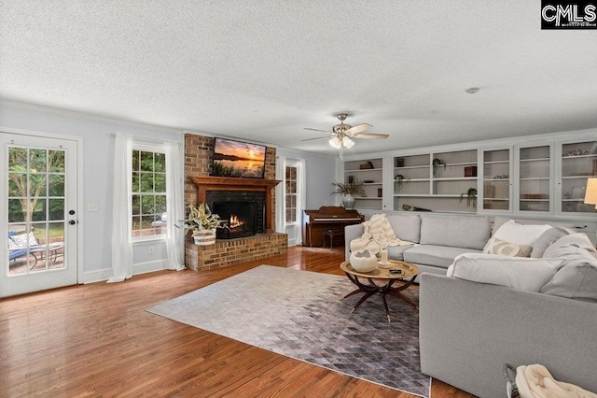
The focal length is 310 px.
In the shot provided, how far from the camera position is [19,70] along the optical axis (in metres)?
2.67

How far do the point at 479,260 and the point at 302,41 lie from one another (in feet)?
6.13

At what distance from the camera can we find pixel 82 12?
6.02 feet

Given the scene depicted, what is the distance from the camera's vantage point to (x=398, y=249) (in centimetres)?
444

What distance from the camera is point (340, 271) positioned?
4.82m

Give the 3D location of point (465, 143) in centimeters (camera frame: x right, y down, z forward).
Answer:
(345, -115, 629)

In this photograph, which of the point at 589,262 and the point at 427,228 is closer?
the point at 589,262

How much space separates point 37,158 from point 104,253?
4.87 feet

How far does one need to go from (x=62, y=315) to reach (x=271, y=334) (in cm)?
220

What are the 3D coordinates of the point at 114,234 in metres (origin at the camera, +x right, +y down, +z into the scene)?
(-2.66, 0.52, 4.40)

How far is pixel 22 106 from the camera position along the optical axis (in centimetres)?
366

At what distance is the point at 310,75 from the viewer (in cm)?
279

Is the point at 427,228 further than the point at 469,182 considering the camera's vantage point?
No

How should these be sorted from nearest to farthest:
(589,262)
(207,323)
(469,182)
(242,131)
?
(589,262), (207,323), (242,131), (469,182)

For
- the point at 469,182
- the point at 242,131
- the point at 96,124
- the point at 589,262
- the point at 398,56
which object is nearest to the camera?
the point at 589,262

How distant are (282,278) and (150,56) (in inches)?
123

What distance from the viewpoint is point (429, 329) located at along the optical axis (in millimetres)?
1974

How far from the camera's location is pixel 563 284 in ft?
5.24

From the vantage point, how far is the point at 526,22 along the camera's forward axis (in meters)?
1.92

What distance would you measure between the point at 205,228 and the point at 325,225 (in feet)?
9.71

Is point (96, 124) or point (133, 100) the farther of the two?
point (96, 124)

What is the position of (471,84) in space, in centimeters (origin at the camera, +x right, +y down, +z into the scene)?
(170, -112, 299)

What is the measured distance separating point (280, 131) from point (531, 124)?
3.91 meters
